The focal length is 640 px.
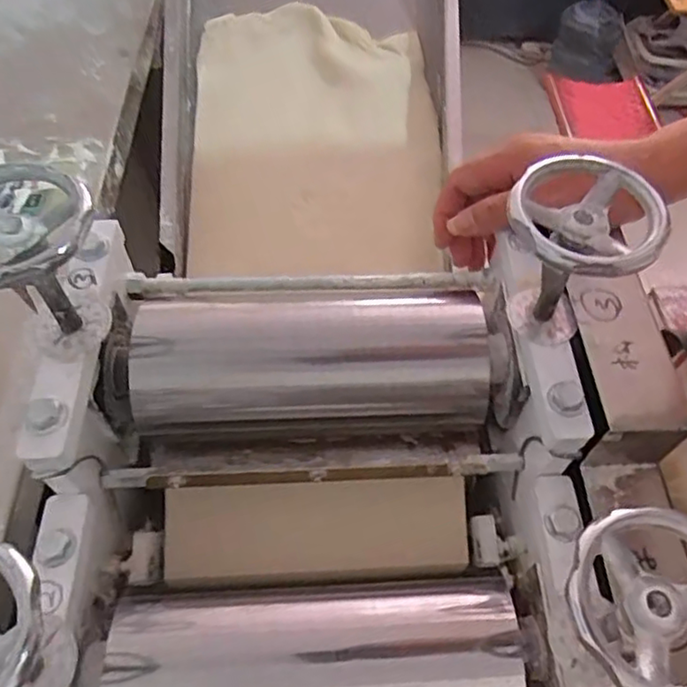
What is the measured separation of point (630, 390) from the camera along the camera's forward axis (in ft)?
1.165

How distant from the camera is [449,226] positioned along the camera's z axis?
0.449 m

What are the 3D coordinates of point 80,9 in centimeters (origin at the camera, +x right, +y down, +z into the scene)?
(-27.7, -35.3, 67.2)

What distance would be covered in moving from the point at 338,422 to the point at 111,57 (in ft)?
1.473

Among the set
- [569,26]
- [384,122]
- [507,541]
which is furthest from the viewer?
[569,26]

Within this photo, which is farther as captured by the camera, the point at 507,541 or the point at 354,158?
the point at 354,158

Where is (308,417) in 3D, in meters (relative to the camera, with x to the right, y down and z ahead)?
(-0.023, 0.048, 0.418)

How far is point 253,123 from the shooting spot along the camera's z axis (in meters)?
0.633

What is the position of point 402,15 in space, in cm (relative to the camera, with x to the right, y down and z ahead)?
(7.5, -41.4, 78.8)

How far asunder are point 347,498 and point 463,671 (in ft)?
0.489

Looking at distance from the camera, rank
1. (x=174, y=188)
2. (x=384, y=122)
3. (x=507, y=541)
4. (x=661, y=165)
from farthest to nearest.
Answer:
(x=384, y=122) → (x=174, y=188) → (x=507, y=541) → (x=661, y=165)

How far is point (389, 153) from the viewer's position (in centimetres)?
61.8

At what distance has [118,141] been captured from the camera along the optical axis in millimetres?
576

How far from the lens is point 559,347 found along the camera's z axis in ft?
1.246

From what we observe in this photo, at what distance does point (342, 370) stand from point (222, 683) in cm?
18.9

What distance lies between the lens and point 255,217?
614mm

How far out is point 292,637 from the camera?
1.217 ft

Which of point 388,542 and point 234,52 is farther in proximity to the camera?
point 234,52

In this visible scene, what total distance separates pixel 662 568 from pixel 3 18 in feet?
2.463

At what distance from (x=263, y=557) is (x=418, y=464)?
143 mm

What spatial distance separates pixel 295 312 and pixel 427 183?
0.247 m

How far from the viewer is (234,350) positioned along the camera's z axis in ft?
1.381
